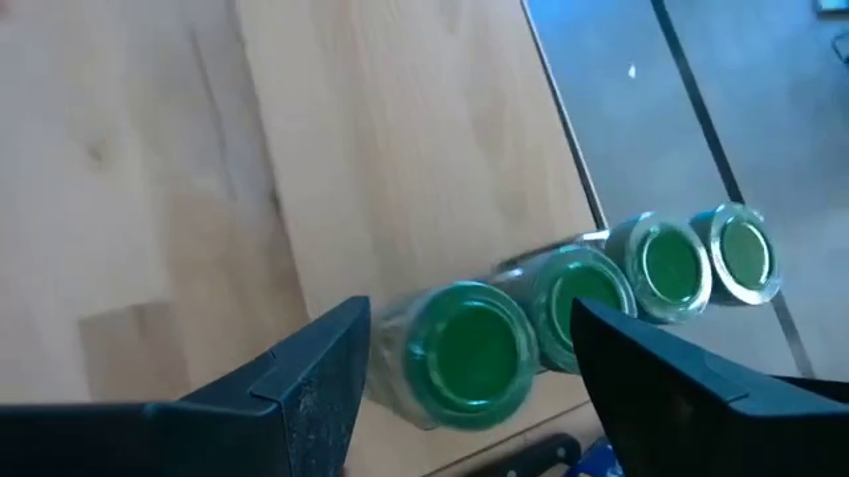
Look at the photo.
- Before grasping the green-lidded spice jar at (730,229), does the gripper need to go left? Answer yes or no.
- no
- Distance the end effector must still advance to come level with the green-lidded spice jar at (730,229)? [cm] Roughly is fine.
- roughly 8 centimetres
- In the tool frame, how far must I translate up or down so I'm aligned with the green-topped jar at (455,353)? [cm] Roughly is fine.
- down 2 centimetres
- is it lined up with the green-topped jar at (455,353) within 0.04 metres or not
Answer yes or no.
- yes
